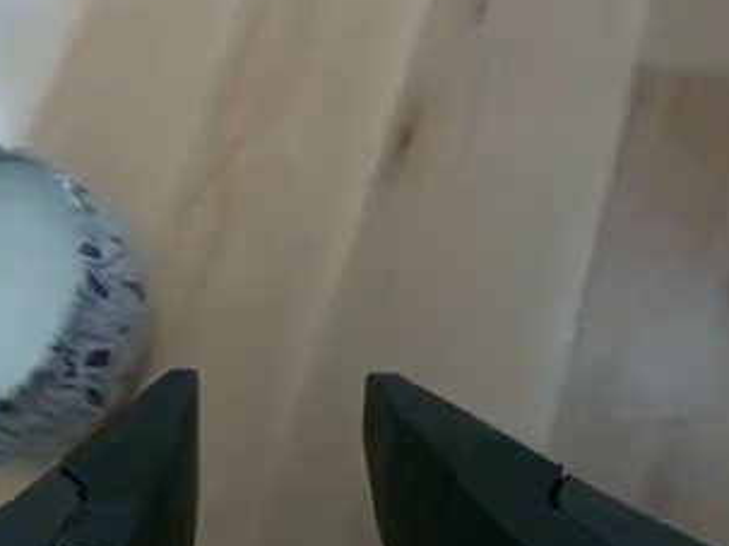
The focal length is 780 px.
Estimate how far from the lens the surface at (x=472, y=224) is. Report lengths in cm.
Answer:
That's 16.0 centimeters.
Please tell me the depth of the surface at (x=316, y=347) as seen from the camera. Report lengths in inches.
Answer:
That's 6.1 inches.
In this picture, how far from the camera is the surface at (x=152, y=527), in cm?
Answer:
About 6.8 centimeters from the camera.
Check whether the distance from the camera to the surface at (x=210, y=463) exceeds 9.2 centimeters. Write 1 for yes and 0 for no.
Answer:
1
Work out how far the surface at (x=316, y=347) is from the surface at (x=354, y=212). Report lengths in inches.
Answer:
Best guess: 1.2 inches.
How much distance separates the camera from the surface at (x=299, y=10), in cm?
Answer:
Around 18.9 centimeters.
